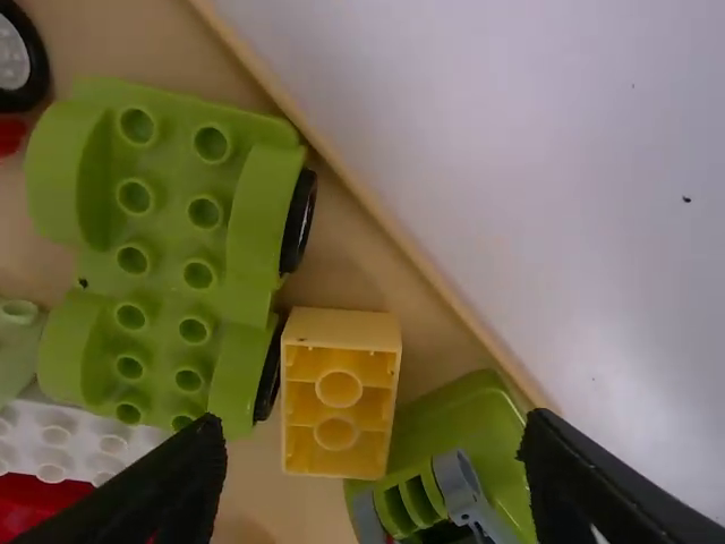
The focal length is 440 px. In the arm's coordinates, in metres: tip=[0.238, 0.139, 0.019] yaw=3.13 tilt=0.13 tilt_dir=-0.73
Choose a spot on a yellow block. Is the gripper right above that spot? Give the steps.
Yellow block: pixel (339, 390)
Where the gripper would land: (383, 365)
Error right in the picture ≈ -0.013 m
Error up in the picture ≈ -0.009 m
Picture right, in the arm's axes = (cos(yaw), sin(yaw)) = (cos(3.13), sin(3.13)) = (-1.000, 0.012)
Picture up, in the arm's axes = (-sin(yaw), cos(yaw)) = (-0.012, -1.000)
Move = error right × picture right + error up × picture up = -0.013 × (-1.000, 0.012) + (-0.009) × (-0.012, -1.000) = (0.013, 0.009) m
Goal = tip + move = (0.238, 0.139) + (0.013, 0.009) = (0.251, 0.148) m
Distance to move = √(0.013² + 0.009²) = 0.016 m
Lined up (within 0.02 m)? 0.016 < 0.02, so yes
